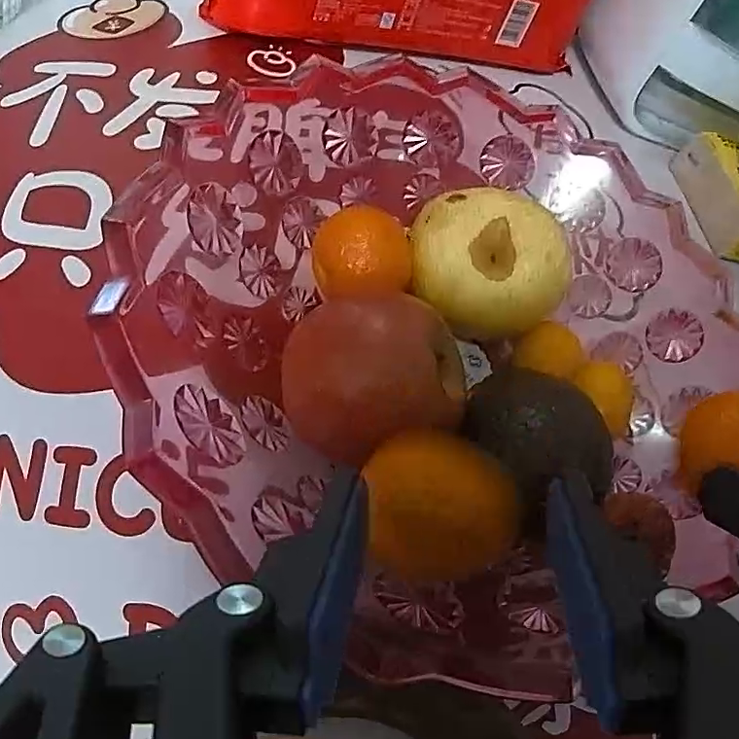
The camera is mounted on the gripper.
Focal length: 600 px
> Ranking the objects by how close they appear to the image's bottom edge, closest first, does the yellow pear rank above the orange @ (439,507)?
no
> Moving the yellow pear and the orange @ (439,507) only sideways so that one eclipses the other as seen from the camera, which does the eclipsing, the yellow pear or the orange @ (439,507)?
the orange
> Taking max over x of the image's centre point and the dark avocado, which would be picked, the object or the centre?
the object
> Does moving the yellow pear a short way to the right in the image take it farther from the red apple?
yes
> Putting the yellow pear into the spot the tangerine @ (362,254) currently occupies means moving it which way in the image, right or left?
left
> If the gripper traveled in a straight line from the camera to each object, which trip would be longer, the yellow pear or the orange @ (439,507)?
the yellow pear
